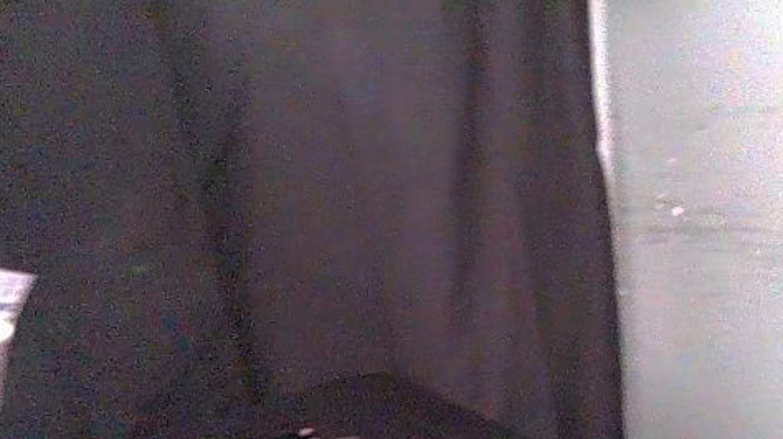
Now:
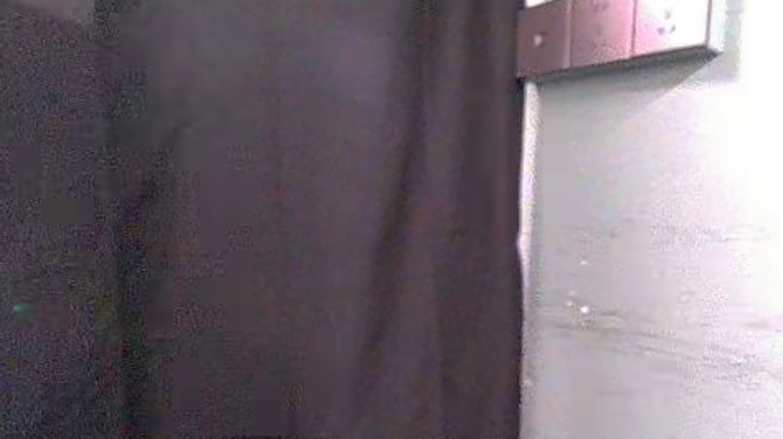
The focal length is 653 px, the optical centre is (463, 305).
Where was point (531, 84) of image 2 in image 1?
out of view
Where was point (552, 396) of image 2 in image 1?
[650, 303]
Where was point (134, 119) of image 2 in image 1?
[199, 80]
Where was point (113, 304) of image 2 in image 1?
[210, 264]
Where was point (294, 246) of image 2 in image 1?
[371, 184]
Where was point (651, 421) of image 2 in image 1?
[758, 319]
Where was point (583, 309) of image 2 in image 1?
[675, 210]
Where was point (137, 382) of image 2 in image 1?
[245, 334]
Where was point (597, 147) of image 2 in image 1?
[674, 31]
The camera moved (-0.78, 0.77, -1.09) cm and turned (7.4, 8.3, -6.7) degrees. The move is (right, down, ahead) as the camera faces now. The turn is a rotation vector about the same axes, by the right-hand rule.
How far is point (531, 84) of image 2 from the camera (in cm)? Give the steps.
Same point in image 1: out of view, so can't triangulate
Depth: about 86.6 cm
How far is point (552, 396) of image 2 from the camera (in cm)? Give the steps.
Same point in image 1: (650, 303)
Lens distortion: small
Corrected for the turn = (650, 303) rotated by (-7.4, -8.3, 6.7) degrees = (547, 403)
Shift in y = 403 - 396 = 7 px, too small to triangulate
Depth: about 89.1 cm
